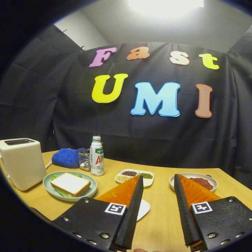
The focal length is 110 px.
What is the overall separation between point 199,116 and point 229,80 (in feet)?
1.66

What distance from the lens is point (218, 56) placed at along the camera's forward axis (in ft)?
2.07

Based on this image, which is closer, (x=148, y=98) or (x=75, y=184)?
(x=75, y=184)

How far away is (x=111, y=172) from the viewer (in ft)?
1.73

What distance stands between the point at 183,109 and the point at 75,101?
0.91 meters

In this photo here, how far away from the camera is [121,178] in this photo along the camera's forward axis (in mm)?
439

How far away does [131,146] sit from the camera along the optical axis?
78.7 centimetres

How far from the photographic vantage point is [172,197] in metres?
0.29

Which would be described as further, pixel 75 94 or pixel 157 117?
pixel 75 94

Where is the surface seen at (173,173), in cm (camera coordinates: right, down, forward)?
(22.6, 27.9, 49.3)

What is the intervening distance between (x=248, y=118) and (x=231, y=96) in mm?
246

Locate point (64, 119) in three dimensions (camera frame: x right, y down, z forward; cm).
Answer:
(-60.6, -7.5, 99.5)

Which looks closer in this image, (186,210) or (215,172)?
(186,210)

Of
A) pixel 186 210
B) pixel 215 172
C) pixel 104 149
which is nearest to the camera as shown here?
pixel 186 210

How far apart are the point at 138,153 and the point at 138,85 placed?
569 mm

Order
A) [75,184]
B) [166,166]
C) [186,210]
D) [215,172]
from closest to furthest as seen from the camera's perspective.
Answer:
[186,210] → [75,184] → [215,172] → [166,166]

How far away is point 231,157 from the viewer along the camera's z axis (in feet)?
1.78

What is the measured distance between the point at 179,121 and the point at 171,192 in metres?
0.54

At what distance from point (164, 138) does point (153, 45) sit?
40.64 inches

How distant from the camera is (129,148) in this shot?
0.79 meters

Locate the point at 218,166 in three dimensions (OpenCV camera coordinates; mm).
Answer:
(651, 345, 587)

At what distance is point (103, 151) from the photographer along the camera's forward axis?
84.4 centimetres

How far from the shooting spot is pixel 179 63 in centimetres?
74.4
